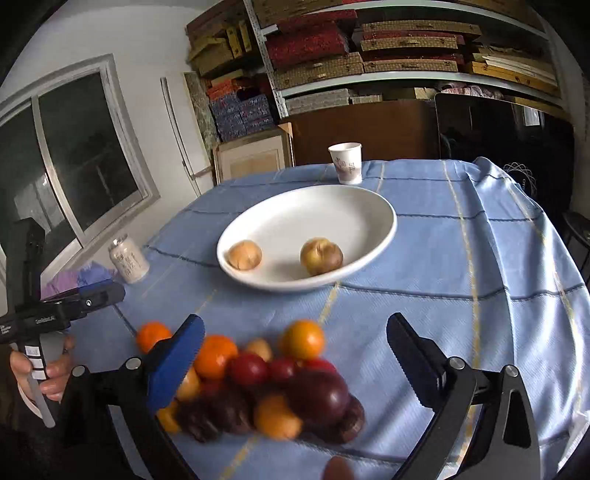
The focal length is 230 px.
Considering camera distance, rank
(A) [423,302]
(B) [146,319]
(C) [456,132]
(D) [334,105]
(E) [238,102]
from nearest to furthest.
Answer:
(A) [423,302] → (B) [146,319] → (C) [456,132] → (D) [334,105] → (E) [238,102]

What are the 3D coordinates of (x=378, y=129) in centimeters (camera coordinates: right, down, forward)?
(44.6, -66.4, 104.7)

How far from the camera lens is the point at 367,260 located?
8.62 inches

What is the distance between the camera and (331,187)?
398mm

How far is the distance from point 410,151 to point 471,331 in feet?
3.828

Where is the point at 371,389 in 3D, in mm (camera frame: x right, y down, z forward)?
(60, 109, 149)

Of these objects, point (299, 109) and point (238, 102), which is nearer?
point (299, 109)

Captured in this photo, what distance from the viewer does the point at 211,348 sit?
0.579ft

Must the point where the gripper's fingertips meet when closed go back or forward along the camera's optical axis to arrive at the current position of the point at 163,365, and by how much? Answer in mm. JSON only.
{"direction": "back", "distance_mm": 64}

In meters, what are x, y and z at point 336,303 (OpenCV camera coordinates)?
(0.042, 0.054, 0.231)

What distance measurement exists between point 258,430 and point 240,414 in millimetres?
20

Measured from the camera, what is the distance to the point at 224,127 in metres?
1.502

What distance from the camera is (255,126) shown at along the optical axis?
1415 mm

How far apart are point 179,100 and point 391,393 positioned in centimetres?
181.7

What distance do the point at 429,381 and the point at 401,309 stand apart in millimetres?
151

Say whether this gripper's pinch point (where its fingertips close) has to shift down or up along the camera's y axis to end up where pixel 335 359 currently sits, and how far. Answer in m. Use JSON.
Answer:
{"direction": "down", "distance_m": 0.058}

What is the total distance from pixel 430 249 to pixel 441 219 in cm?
8.2

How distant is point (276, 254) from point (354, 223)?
0.410 ft

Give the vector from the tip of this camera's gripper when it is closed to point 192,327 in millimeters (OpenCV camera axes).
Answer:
(-50, -1, -36)

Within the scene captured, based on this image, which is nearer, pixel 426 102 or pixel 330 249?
pixel 330 249

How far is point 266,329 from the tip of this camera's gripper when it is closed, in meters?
0.110

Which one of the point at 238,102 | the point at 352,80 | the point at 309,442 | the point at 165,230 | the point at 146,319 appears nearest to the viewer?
the point at 309,442

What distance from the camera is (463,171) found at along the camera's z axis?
1.327 ft

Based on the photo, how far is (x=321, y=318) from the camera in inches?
8.69

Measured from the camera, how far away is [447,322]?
0.564 ft

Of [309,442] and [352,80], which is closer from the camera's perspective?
[309,442]

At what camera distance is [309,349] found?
0.554ft
